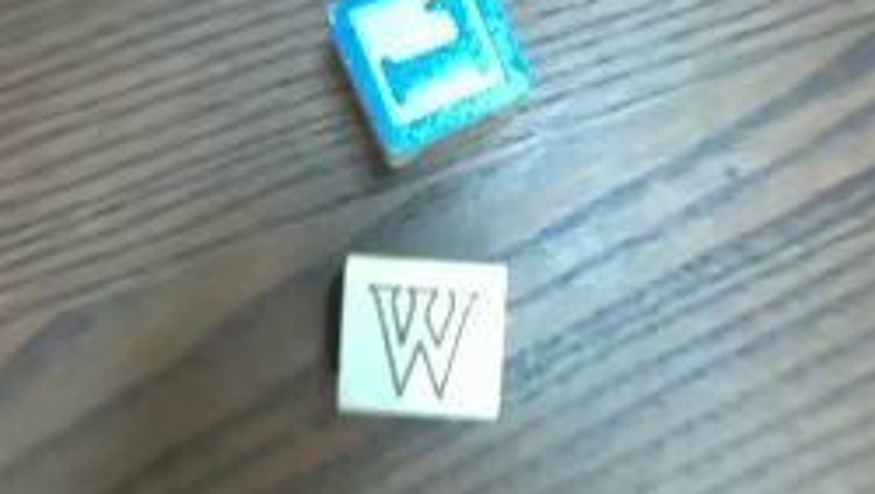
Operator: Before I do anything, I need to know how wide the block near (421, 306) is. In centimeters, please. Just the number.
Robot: 3.0
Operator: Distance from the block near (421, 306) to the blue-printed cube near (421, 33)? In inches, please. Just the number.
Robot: 1.9
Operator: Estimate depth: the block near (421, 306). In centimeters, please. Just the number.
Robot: 20.9
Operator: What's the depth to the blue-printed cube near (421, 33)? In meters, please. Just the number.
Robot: 0.206
